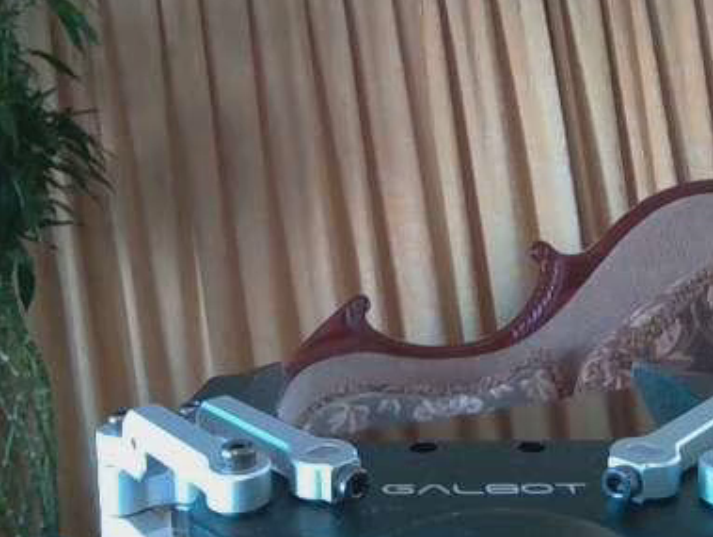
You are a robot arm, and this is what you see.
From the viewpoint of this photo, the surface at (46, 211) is 2.26m away.
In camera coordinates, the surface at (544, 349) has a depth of 2.02m.
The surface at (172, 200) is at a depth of 2.78m.
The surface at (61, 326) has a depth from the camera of 2.81m.
